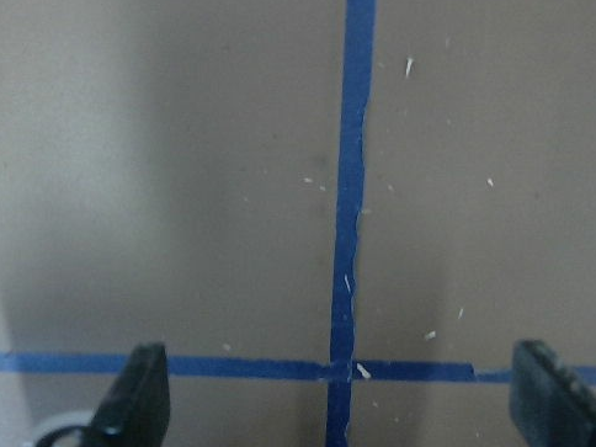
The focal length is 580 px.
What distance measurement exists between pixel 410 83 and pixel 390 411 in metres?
0.140

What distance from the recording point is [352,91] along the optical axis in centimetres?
20.5

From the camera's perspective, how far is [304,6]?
0.195 metres

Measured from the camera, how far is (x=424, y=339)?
0.239 metres

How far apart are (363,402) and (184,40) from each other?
0.541 feet

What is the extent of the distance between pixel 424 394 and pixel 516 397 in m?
0.113

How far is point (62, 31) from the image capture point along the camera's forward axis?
201mm

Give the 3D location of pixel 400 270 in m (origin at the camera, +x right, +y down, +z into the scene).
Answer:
(0.041, 0.019, 0.229)

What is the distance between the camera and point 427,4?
7.63 inches

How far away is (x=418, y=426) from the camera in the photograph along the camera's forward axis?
0.834ft

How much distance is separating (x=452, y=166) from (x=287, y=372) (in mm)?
110

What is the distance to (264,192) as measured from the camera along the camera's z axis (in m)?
0.219

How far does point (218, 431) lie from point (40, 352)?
84 mm

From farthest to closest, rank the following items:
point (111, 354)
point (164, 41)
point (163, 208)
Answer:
point (111, 354) > point (163, 208) > point (164, 41)

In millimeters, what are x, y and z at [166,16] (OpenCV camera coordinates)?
(-45, -72, 198)

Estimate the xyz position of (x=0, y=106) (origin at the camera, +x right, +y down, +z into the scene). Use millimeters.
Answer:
(-110, -43, 211)

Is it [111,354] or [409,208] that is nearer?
[409,208]

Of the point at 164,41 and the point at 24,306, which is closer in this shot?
the point at 164,41

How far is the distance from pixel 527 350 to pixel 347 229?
0.099 metres

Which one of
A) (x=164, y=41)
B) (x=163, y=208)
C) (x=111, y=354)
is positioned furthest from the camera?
(x=111, y=354)

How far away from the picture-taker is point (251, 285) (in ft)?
0.764

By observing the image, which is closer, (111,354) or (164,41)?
(164,41)

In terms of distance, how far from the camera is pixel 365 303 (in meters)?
0.234
